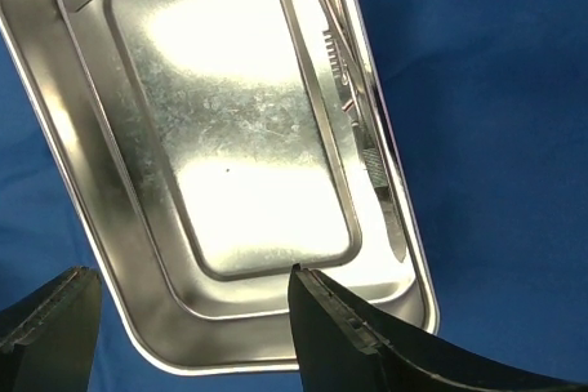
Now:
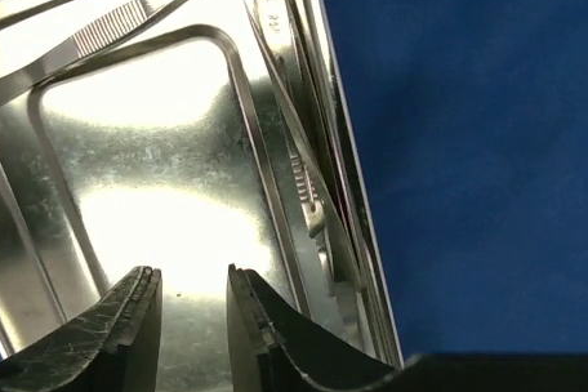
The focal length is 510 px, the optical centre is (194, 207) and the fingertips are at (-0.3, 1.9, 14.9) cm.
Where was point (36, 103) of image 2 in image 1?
[110, 2]
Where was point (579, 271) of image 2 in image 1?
out of view
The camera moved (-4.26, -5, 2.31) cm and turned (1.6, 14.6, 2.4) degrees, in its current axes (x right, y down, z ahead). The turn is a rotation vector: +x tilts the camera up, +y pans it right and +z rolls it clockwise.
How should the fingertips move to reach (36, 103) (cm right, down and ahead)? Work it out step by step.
In image 1: (110, 2)
Lens distortion: small
Without the rotation = (110, 2) rotated by (-1.6, -14.6, -2.4) degrees = (-40, 9)
Shift in y = 9 - 103 = -94 px
Pixels from centre = 9 - 207 = -198 px
Depth = (focal length * move down - pixels from centre * move ahead) / shift = (510 * (-5) - (-198) * 2.31) / (-94) = (-2550 - (-457.38)) / (-94) = -2092.62 / (-94) = 22.3 cm
Right of the camera = (x - centre x) * depth / focal length = (36 - 194) * 22.3 / 510 = -6.9 cm
Down from the camera = (y - centre y) * depth / focal length = (103 - 207) * 22.3 / 510 = -4.5 cm
Offset = (right, down, depth) - fingertips = (-6.9, -4.5, 22.3) - (-0.3, 1.9, 14.9) = (-6.6, -6.4, 7.4) cm
Between the fingers? no
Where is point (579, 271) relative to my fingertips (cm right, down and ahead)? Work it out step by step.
In image 1: out of view, so can't triangulate
Estimated depth ≈ 20.3 cm
Right of the camera ≈ 15.6 cm
Down from the camera ≈ 2.6 cm
Offset = (right, down, depth) - fingertips = (15.6, 2.6, 20.3) - (-0.3, 1.9, 14.9) = (15.9, 0.7, 5.4) cm
Between the fingers? no
